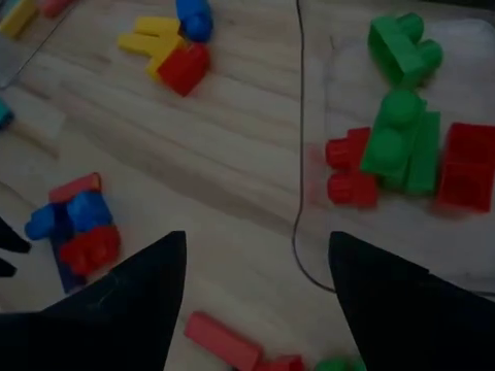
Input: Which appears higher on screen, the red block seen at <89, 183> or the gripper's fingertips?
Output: the red block seen at <89, 183>
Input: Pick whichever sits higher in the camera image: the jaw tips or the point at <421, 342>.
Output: the jaw tips
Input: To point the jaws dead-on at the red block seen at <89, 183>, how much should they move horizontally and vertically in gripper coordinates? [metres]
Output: left 0.185, down 0.087
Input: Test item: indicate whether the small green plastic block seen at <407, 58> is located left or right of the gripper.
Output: right
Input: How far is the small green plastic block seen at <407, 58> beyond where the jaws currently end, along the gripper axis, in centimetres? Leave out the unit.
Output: 20.8
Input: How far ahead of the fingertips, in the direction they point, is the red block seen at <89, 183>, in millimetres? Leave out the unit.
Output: 295
